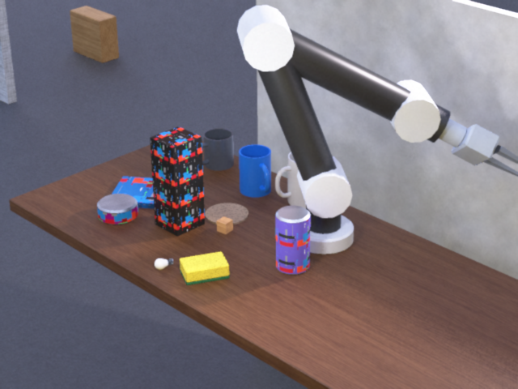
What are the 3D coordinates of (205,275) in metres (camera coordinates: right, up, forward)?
(-0.101, -0.154, 2.123)

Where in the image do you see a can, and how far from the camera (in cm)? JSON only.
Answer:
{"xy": [117, 209], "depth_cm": 232.4}

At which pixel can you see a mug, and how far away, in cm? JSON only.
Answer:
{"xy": [218, 149], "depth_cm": 253.7}

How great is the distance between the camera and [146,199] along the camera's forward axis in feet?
7.91

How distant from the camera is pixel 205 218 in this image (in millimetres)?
2358

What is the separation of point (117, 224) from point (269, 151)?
368 mm

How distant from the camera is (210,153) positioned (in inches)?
100.26

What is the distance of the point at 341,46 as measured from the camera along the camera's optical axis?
8.673 ft

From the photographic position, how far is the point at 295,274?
7.042 feet

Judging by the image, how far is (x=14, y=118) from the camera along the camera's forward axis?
487.7 centimetres

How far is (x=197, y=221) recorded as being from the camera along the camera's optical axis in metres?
2.32

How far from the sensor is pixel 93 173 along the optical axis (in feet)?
8.38

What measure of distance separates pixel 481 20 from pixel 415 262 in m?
0.54

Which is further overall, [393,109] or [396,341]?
[393,109]

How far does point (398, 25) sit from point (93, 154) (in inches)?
90.07

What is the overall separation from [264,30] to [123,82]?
10.903 feet

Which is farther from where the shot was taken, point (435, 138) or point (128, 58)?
point (128, 58)

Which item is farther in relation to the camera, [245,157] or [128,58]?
[128,58]

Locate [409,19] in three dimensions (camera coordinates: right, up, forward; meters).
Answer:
(0.335, 0.387, 2.463)
